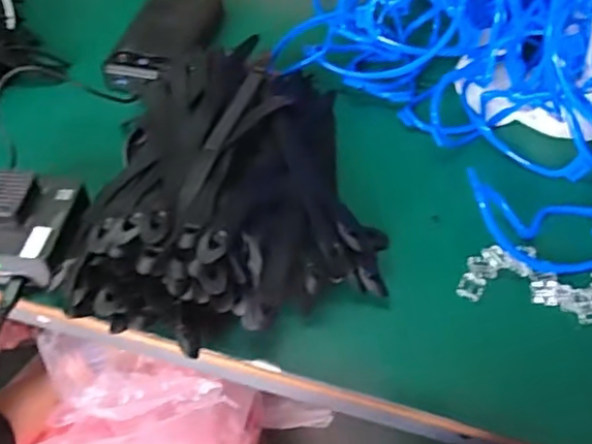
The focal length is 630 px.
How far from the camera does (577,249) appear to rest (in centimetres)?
54.0

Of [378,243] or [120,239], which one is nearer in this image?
[120,239]

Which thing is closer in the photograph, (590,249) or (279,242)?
(279,242)

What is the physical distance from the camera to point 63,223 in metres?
0.445

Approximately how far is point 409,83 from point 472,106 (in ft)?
0.211

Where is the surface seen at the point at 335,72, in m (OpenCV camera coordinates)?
(0.037, -0.140, 0.591)

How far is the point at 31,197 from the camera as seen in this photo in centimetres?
45.7

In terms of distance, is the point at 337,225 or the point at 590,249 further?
the point at 590,249

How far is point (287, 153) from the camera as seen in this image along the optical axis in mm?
475

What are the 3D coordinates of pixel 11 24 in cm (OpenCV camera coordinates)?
(-25.9, -18.1, 59.8)

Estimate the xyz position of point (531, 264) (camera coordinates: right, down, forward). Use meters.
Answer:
(0.175, 0.032, 0.462)

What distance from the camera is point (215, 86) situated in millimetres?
484

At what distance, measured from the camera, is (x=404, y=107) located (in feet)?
1.899

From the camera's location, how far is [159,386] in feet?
2.550

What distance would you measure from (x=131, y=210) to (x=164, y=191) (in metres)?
0.023

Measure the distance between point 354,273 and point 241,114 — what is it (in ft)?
0.472

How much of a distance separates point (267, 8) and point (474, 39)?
0.310 metres

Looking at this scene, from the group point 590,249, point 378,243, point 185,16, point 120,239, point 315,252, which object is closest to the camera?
point 120,239

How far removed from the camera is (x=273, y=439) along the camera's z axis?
1078 mm

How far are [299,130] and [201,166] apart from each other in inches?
4.48

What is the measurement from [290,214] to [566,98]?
0.849ft

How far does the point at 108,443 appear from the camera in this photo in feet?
2.524

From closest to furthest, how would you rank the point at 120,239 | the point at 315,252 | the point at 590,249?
the point at 120,239, the point at 315,252, the point at 590,249
